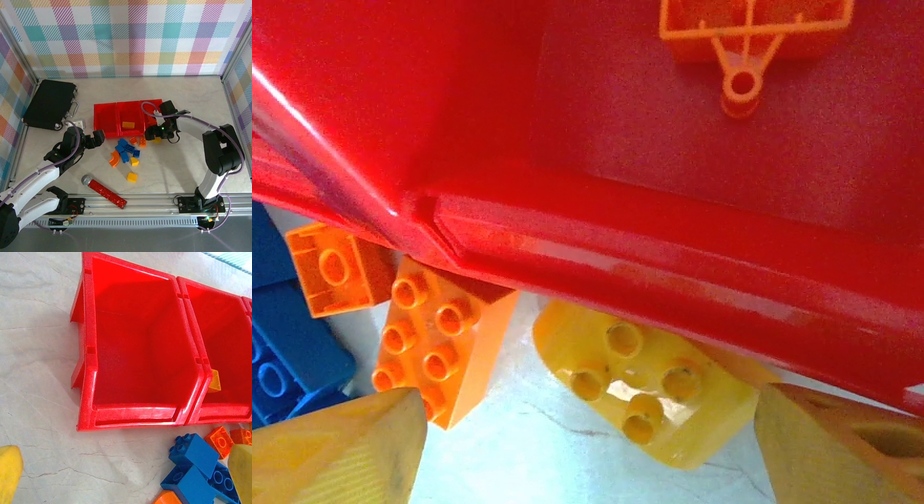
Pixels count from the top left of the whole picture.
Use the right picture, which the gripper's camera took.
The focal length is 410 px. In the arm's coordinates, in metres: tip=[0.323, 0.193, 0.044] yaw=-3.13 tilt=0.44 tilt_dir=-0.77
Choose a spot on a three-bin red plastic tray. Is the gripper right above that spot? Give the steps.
Three-bin red plastic tray: at (599, 241)
Spot straight below the gripper: (603, 387)
Gap right in the image ≈ 0.007 m
Gap up in the image ≈ 0.040 m
Image right, in the arm's axes = (cos(yaw), sin(yaw)) = (cos(-3.13), sin(-3.13)) = (-1.000, -0.012)
Image up, in the arm's axes = (-sin(yaw), cos(yaw)) = (0.012, -1.000)
Move = gap right × image right + gap up × image up = 0.007 × (-1.000, -0.012) + 0.040 × (0.012, -1.000) = (-0.007, -0.040) m
Goal = tip + move = (0.323, 0.193) + (-0.007, -0.040) = (0.316, 0.153) m
Length of the move = √((-0.007)² + (-0.040)²) = 0.041 m
Lined up (within 0.02 m)? 0.041 ≥ 0.02, so no
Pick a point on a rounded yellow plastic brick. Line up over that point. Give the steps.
Rounded yellow plastic brick: at (646, 394)
Spot straight below the gripper: (603, 387)
Gap right in the image ≈ 0.011 m
Gap up in the image ≈ 0.000 m
Image right, in the arm's axes = (cos(yaw), sin(yaw)) = (cos(-3.13), sin(-3.13)) = (-1.000, -0.012)
Image up, in the arm's axes = (-sin(yaw), cos(yaw)) = (0.012, -1.000)
Move = gap right × image right + gap up × image up = 0.011 × (-1.000, -0.012) + 0.000 × (0.012, -1.000) = (-0.011, 0.000) m
Goal = tip + move = (0.323, 0.193) + (-0.011, 0.000) = (0.312, 0.193) m
Length of the move = √((-0.011)² + 0.000²) = 0.011 m
Already lined up (within 0.02 m)? 0.011 < 0.02, so yes
